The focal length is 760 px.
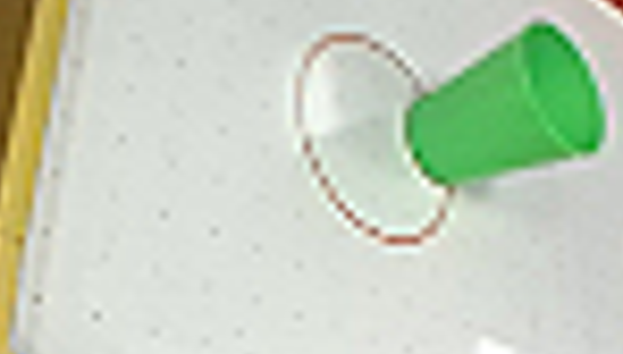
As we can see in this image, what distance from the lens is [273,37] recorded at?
0.42 m

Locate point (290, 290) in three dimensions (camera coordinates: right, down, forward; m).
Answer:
(-0.011, 0.055, 0.367)

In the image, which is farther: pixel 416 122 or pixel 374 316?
pixel 416 122

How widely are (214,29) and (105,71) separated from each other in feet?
0.25

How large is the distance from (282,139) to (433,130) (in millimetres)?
102

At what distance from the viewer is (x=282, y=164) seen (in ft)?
1.29

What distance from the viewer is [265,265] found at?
1.186ft

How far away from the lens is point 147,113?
342mm

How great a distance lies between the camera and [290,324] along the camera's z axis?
0.36 meters

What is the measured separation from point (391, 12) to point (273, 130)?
0.15 meters

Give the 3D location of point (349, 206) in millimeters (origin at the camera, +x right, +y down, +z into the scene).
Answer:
(19, 16, 416)

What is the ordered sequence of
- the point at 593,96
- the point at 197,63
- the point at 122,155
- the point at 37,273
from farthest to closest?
the point at 593,96, the point at 197,63, the point at 122,155, the point at 37,273

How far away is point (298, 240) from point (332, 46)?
130 mm

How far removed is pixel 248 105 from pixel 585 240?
311 mm

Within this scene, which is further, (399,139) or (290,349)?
(399,139)

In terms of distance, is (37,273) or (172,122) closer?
(37,273)

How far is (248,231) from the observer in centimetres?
36.1

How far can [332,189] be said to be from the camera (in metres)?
0.41

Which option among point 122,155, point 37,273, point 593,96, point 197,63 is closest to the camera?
point 37,273

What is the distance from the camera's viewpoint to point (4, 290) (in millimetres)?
253

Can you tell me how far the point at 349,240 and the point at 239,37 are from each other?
120mm

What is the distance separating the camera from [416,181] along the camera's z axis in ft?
1.53

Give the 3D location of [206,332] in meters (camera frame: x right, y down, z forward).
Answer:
(-0.046, 0.068, 0.325)
